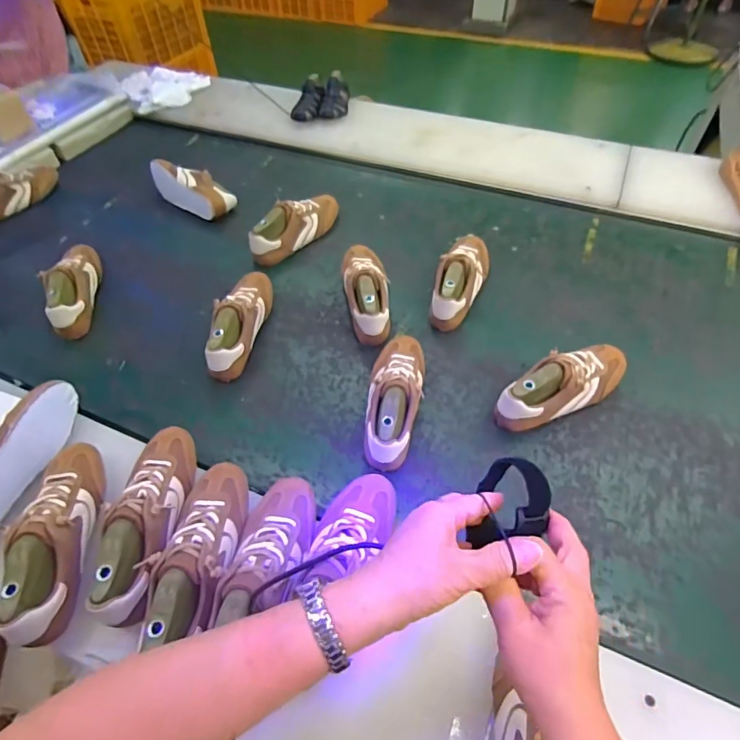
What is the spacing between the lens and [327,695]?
19.11 inches

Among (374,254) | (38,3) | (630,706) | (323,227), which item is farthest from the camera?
(38,3)

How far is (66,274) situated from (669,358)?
1.076 m

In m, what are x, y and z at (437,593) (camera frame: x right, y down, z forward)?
(0.042, 0.141, 0.299)

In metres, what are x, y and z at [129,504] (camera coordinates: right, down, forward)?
(-0.272, 0.152, 0.535)

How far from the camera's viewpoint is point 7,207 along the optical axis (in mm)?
1114

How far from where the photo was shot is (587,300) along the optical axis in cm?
88.8

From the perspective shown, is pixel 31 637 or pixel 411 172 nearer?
pixel 31 637

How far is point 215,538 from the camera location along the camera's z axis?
0.528 metres

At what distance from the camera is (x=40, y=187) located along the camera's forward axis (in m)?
1.161

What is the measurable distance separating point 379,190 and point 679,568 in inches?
36.71

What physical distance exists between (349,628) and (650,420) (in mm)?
641

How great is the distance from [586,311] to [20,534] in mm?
906

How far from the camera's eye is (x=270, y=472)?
698 millimetres

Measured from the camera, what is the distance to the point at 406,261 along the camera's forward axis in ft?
3.117

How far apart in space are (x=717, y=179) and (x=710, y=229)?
15.7cm

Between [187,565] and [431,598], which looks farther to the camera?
[187,565]

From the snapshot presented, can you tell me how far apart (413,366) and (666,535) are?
1.345 ft

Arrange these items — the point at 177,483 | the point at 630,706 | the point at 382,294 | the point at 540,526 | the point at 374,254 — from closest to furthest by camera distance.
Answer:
the point at 540,526 → the point at 630,706 → the point at 177,483 → the point at 382,294 → the point at 374,254

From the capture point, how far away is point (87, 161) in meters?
1.249

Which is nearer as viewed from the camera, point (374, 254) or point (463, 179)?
point (374, 254)

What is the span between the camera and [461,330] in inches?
33.79

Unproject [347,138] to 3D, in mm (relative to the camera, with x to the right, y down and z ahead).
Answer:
(-59, -608, 1245)
